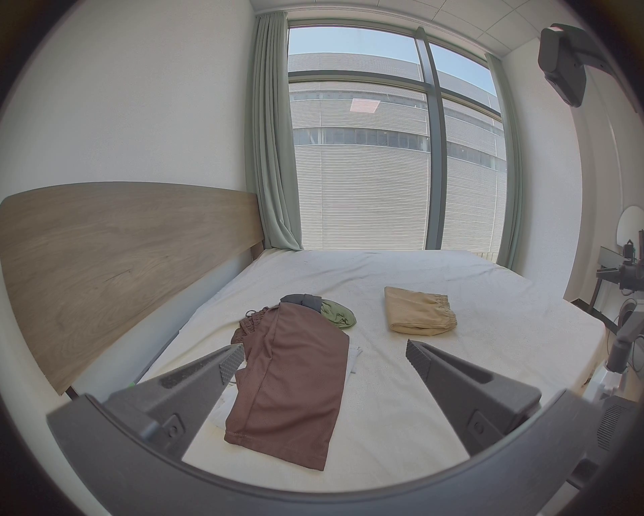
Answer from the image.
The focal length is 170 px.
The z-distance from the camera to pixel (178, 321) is 19.4 in.
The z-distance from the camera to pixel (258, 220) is 53.0 in.
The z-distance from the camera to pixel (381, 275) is 36.5 in.
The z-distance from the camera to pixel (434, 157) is 51.8 in.
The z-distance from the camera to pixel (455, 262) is 43.4 in.
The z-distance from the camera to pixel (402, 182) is 56.7 in.
